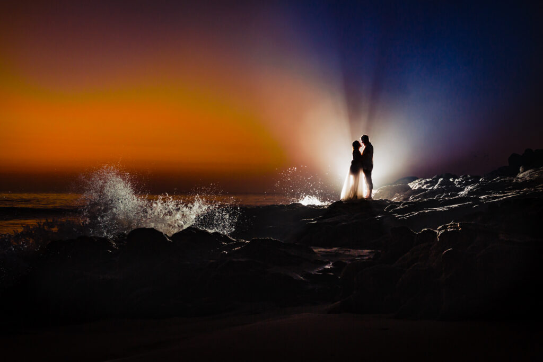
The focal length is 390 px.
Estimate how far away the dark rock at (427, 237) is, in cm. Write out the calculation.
Edge pixels: (414, 238), (437, 233)
Physical span ≈ 38.5 cm
Span in pixels = √((437 − 414)² + (238 − 233)²) = 24 px
Distance = focal length × physical span / span in pixels = 390 × 38.5 / 24 = 625.6 cm
